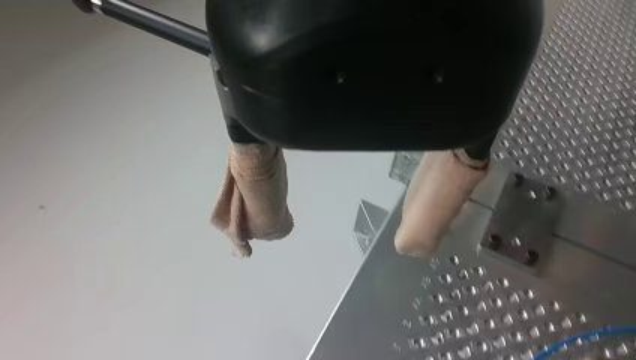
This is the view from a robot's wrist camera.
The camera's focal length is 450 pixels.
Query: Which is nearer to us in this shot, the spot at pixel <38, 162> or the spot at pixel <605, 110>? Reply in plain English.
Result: The spot at pixel <605, 110> sits closer.
